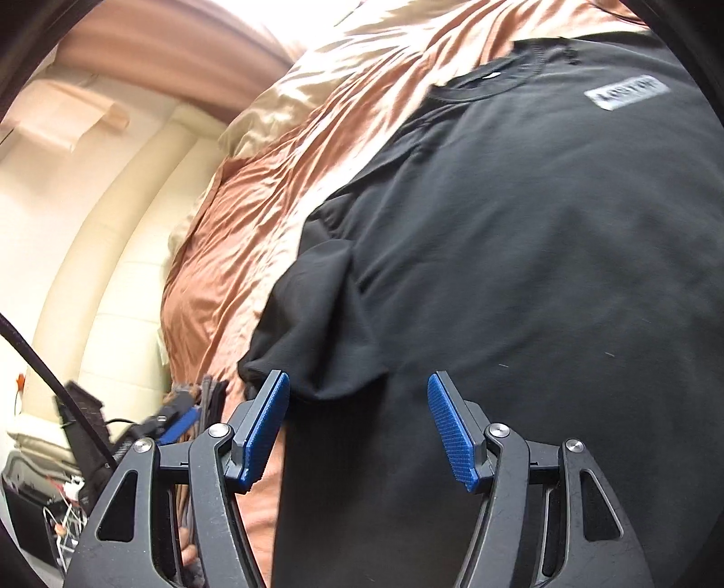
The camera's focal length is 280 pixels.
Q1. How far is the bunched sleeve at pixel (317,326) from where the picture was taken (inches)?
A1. I'd estimate 9 in.

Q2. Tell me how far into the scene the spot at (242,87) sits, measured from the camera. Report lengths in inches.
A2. Looks like 41 in.

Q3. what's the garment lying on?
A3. rumpled orange-brown fabric, like bedding

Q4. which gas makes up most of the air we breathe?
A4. nitrogen

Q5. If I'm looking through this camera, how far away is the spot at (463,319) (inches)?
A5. Roughly 7 in.

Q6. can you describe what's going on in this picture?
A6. a black shirt is spread out on rumpled orange-brown fabric, with one sleeve folded in over its body. two dark gripper jaws with blue pads reach in from the bottom of the view. off to the left there's a cream padded surface and some dark equipment with cables.

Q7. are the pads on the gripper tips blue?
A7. yes, both gripper tips have blue pads.

